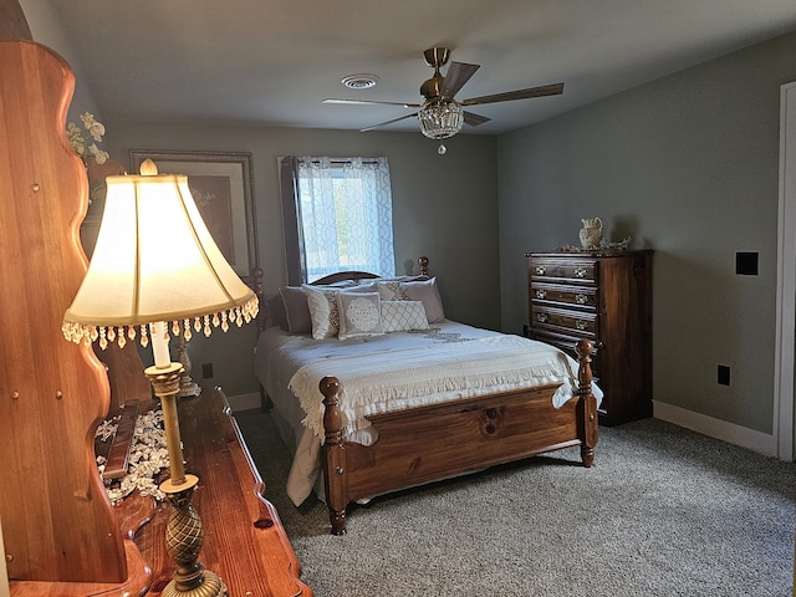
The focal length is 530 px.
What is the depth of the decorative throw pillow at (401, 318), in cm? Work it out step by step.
Endpoints: (381, 316), (427, 316)
True size ≈ 35.3 cm
Apparent size = 427 − 381 = 46 px
Depth = focal length × true size / apparent size = 530 × 35.3 / 46 = 406.7 cm
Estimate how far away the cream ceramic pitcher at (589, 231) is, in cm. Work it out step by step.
Endpoints: (591, 218), (591, 249)
True size ≈ 23.6 cm
Apparent size = 249 − 218 = 31 px
Depth = focal length × true size / apparent size = 530 × 23.6 / 31 = 403.5 cm
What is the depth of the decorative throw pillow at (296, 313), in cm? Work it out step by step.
Endpoints: (292, 286), (301, 334)
True size ≈ 37.1 cm
Apparent size = √((301 − 292)² + (334 − 286)²) = 49 px
Depth = focal length × true size / apparent size = 530 × 37.1 / 49 = 401.3 cm
